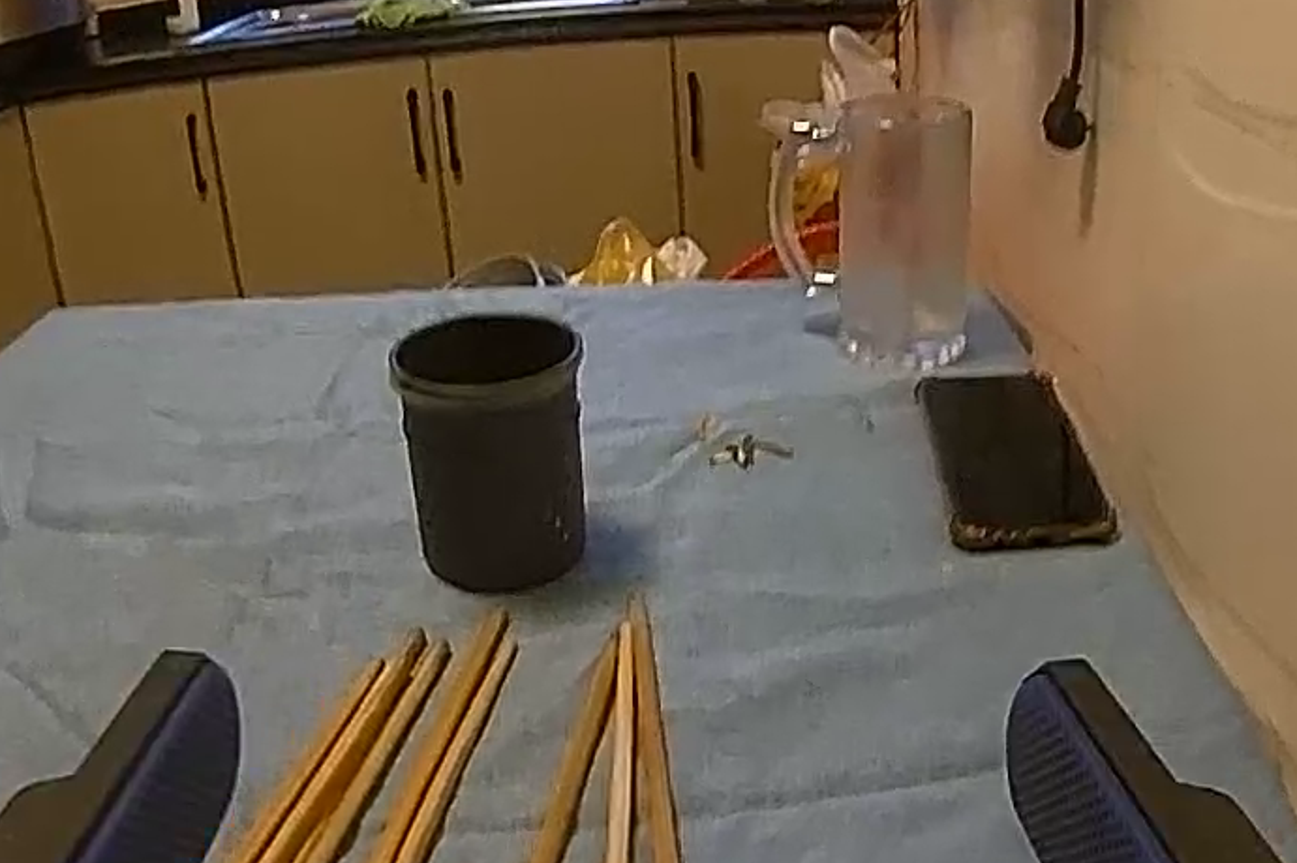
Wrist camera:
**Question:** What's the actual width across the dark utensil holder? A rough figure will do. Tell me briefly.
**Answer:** Close to 7 centimetres.

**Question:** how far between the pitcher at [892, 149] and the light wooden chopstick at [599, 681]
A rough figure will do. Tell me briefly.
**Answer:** Just about 35 centimetres.

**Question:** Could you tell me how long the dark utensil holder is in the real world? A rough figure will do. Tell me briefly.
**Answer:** Best guess, 12 centimetres.

